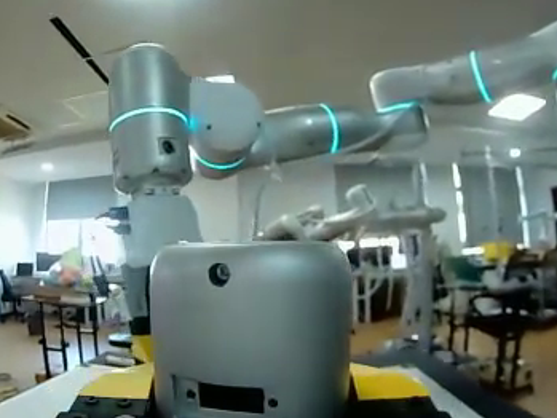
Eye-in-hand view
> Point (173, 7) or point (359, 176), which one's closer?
point (173, 7)
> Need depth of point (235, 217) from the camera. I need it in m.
roughly 5.13m
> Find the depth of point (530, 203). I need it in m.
roughly 4.10m
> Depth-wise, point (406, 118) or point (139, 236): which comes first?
point (139, 236)
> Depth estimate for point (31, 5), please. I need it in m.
roughly 1.50m
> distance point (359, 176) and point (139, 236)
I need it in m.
roughly 5.06m
